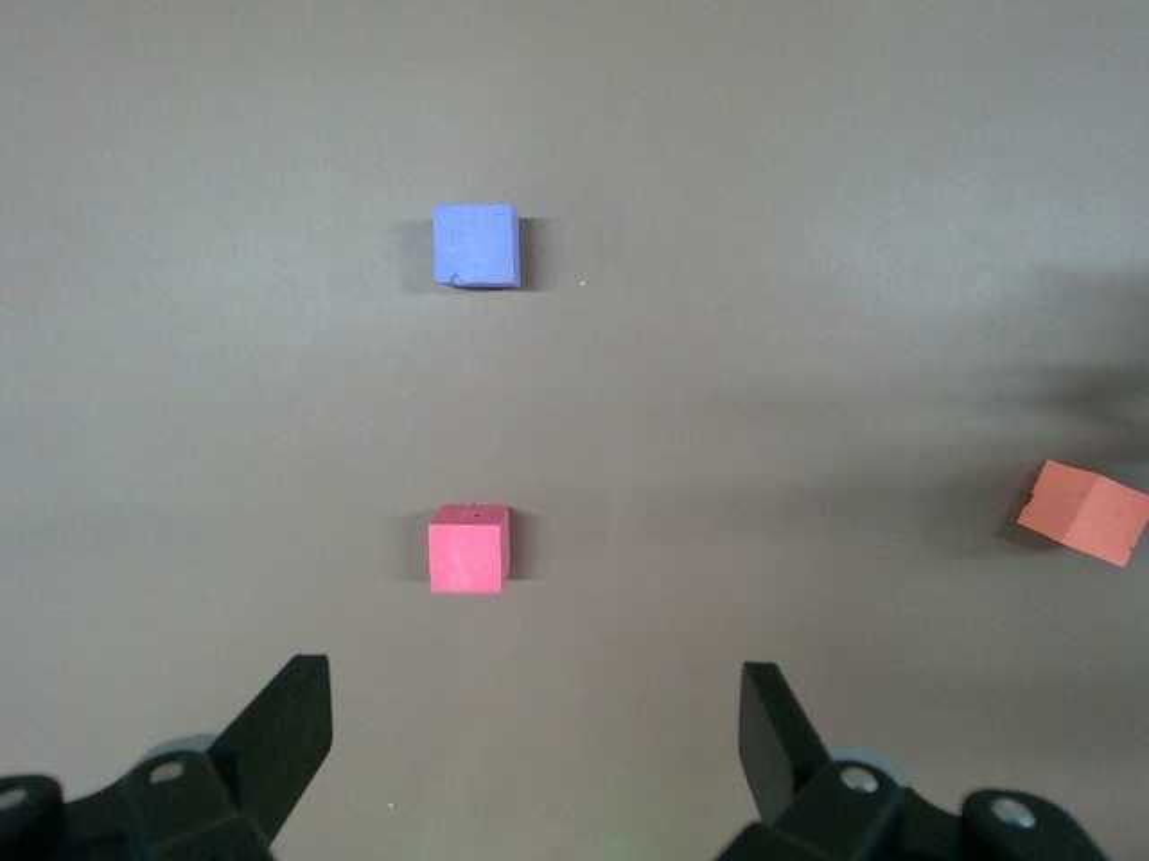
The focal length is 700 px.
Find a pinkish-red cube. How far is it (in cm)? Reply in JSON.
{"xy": [469, 547], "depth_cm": 57.3}
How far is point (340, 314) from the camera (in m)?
0.600
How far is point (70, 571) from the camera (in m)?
0.640
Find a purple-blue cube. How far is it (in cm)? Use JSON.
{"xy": [478, 246], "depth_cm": 53.2}
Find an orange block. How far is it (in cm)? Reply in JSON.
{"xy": [1085, 510], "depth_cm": 56.5}
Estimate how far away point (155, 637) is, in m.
0.651
